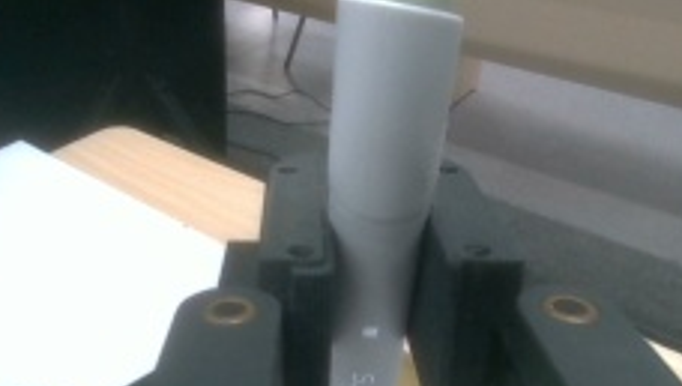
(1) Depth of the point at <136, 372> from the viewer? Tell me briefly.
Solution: Maybe 330 millimeters.
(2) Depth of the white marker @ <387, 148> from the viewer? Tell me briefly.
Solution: Maybe 78 millimeters.
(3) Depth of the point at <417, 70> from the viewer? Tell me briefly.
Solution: Maybe 73 millimeters.
